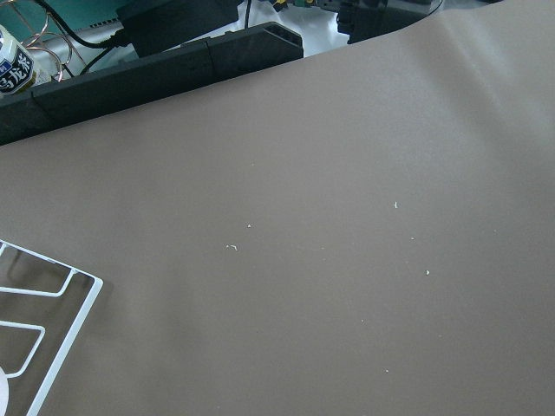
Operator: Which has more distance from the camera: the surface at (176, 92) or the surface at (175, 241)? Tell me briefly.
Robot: It's the surface at (176, 92).
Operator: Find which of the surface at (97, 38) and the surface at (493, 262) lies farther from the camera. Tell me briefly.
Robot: the surface at (97, 38)
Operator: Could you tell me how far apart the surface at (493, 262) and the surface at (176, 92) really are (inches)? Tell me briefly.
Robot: That's roughly 14.7 inches.
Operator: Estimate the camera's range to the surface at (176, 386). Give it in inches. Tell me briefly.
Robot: Its depth is about 13.6 inches.
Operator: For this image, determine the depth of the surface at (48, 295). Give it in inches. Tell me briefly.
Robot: Roughly 13.8 inches from the viewpoint.
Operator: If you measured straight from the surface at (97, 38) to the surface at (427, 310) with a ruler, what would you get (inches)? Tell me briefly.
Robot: That's roughly 22.2 inches.
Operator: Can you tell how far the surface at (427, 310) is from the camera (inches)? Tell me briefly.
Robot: I'd say 14.2 inches.
